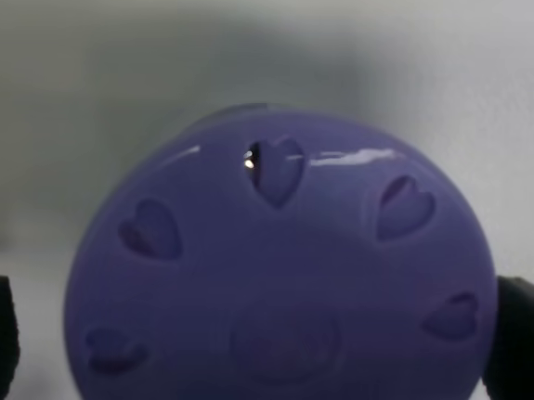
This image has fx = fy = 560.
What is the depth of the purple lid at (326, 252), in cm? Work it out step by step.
Actual span ≈ 6.7 cm
Edge pixels: (77, 252), (489, 252)
Span in the image = 489 − 77 = 412 px
Depth = focal length × actual span / span in the image = 560 × 6.7 / 412 = 9.1 cm
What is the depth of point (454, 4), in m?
0.141
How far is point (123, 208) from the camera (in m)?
0.086
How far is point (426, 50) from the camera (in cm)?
14.3
